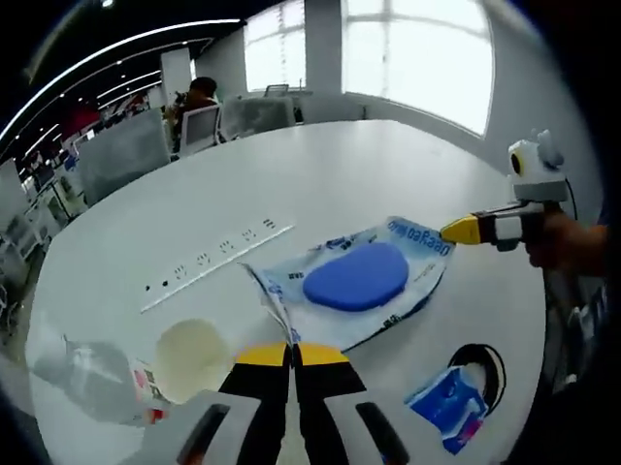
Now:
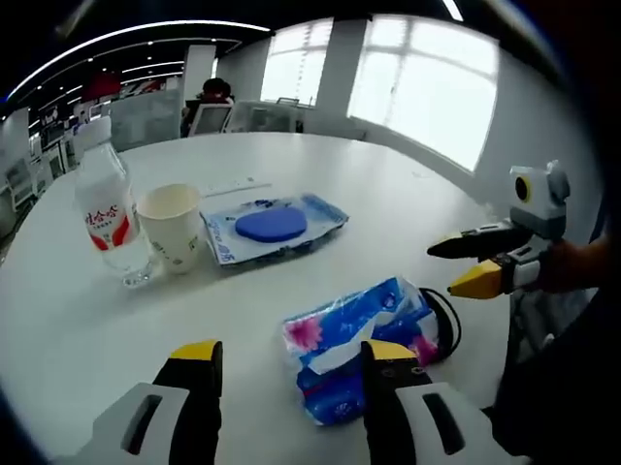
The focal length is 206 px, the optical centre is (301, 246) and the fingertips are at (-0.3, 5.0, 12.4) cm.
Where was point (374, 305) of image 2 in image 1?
[438, 400]
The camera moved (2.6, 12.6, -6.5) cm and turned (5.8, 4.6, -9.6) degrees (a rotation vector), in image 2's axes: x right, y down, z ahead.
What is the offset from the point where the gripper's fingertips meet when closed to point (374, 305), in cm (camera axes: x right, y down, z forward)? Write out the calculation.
In image 1: (438, 400)
Lens distortion: too large to triangulate
Estimated depth ≈ 16.8 cm
Right of the camera ≈ 6.3 cm
Down from the camera ≈ 5.2 cm
Offset = (right, down, depth) - fingertips = (6.3, 5.2, 16.8) - (-0.3, 5.0, 12.4) = (6.6, 0.2, 4.4) cm
Between the fingers? no
